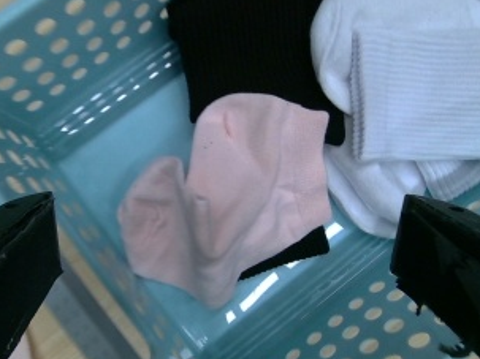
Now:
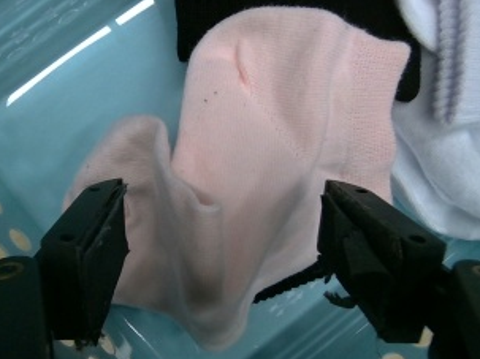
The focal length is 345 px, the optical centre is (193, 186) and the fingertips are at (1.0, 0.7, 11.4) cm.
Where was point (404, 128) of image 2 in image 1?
[339, 163]
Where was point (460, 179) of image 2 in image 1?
[376, 196]
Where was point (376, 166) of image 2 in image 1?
[315, 186]
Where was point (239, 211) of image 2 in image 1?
[225, 211]
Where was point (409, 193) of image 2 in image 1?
[347, 206]
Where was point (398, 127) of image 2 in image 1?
[336, 161]
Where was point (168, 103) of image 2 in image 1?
[183, 148]
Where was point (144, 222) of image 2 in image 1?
[168, 222]
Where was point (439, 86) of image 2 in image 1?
[354, 136]
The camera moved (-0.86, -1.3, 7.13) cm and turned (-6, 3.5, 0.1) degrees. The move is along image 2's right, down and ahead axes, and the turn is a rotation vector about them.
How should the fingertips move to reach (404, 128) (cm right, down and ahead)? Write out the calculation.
Same point in image 1: (339, 163)
Lens distortion: small
Without the rotation = (339, 163) rotated by (6, -3.5, -0.1) degrees = (316, 127)
Parallax in x = 316 − 404 = -88 px
Pixels from centre = 316 − 193 = 123 px
Depth = (focal length × move right − pixels from centre × move ahead) ÷ parallax = (345 × (-0.86) − 123 × 7.13) ÷ (-88) = (-296.7 − 876.99) ÷ (-88) = -1173.69 ÷ (-88) = 13.3 cm
Right of the camera = (x − centre x) × depth ÷ focal length = (404 − 193) × 13.3 ÷ 345 = 8.1 cm
Down from the camera = (y − centre y) × depth ÷ focal length = (128 − 186) × 13.3 ÷ 345 = -2.2 cm
Offset = (right, down, depth) − fingertips = (8.1, -2.2, 13.3) − (1.0, 0.7, 11.4) = (7.1, -2.9, 1.9) cm
Between the fingers? no
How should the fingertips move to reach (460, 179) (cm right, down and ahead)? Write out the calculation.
Same point in image 1: (376, 196)
Lens distortion: small
Without the rotation = (376, 196) rotated by (6, -3.5, -0.1) degrees = (350, 160)
Parallax in x = 350 − 460 = -110 px
Pixels from centre = 350 − 193 = 157 px
Depth = (focal length × move right − pixels from centre × move ahead) ÷ parallax = (345 × (-0.86) − 157 × 7.13) ÷ (-110) = (-296.7 − 1119.41) ÷ (-110) = -1416.11 ÷ (-110) = 12.9 cm
Right of the camera = (x − centre x) × depth ÷ focal length = (460 − 193) × 12.9 ÷ 345 = 10.0 cm
Down from the camera = (y − centre y) × depth ÷ focal length = (179 − 186) × 12.9 ÷ 345 = -0.3 cm
Offset = (right, down, depth) − fingertips = (10.0, -0.3, 12.9) − (1.0, 0.7, 11.4) = (9.0, -1.0, 1.5) cm
Between the fingers? no
